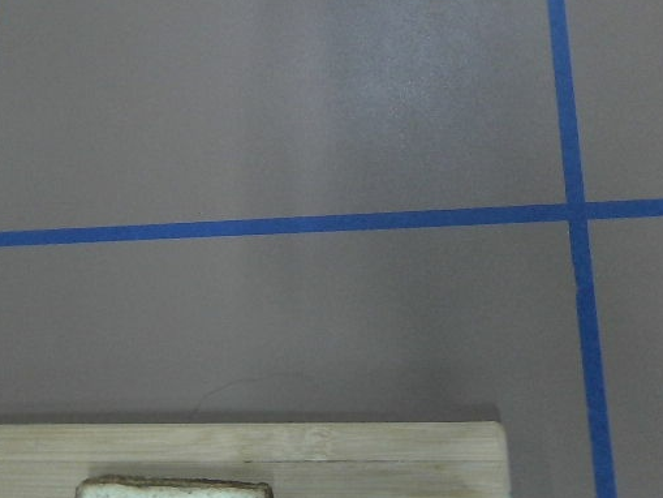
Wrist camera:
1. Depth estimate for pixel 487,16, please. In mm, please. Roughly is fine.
383
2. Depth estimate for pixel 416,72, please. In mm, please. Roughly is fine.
383
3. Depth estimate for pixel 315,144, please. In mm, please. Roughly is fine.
384
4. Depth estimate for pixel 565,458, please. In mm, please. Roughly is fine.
333
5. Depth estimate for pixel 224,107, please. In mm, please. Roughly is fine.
397
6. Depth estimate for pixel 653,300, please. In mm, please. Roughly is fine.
341
